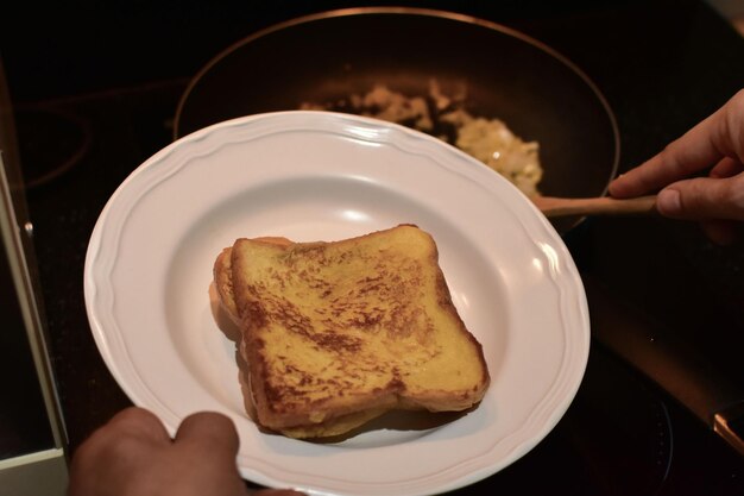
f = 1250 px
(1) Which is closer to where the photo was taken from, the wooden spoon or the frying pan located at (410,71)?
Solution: the wooden spoon
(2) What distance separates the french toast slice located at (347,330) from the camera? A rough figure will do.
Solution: 62 cm
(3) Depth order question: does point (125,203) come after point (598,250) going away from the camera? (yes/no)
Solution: no
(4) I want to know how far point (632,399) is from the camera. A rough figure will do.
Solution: 68 cm
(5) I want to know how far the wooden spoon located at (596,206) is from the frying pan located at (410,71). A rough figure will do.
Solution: 20 cm
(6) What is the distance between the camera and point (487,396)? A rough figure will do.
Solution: 62 cm
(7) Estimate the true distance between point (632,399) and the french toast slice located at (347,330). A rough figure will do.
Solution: 17 cm
